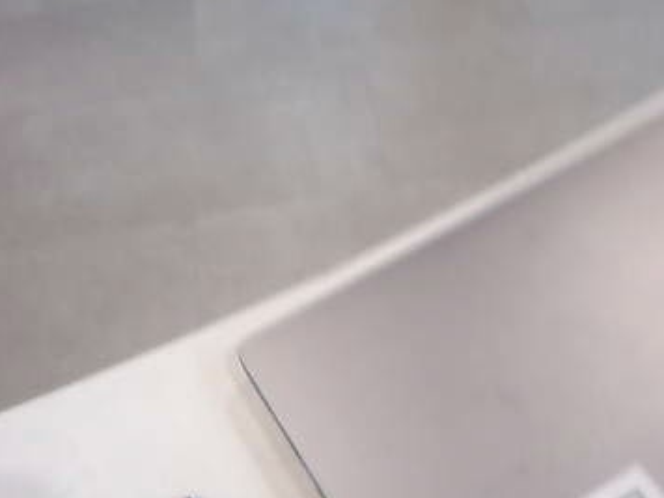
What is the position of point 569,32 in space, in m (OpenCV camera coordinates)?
(0.428, -0.388, 1.530)

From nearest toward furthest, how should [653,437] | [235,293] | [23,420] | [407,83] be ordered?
[653,437], [23,420], [235,293], [407,83]

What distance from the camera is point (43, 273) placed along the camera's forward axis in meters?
1.37

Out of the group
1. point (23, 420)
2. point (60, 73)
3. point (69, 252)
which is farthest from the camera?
point (60, 73)

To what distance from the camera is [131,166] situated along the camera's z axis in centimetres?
148.9

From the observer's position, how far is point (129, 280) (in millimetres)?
1327

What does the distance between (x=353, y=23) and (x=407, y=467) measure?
4.717 ft

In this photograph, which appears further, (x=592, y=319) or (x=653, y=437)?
(x=592, y=319)

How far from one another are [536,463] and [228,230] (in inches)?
43.16

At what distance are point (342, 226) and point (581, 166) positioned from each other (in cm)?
95.0

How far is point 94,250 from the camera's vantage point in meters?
1.38

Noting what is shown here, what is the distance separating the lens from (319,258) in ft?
4.24

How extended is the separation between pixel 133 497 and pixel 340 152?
3.708 ft

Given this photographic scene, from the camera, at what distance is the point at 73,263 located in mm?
1369

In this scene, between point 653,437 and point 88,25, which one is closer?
point 653,437

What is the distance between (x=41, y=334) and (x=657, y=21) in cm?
116.3

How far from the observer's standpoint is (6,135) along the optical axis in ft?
5.22

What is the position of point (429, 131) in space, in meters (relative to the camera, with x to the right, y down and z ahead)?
(0.165, -0.197, 1.429)

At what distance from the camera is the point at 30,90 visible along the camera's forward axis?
1667 millimetres

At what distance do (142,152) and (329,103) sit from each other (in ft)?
1.09

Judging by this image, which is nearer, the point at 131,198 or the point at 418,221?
the point at 418,221

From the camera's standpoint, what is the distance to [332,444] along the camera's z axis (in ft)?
1.02

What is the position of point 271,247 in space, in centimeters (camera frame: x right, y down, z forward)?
(-9.3, -0.2, 132.1)
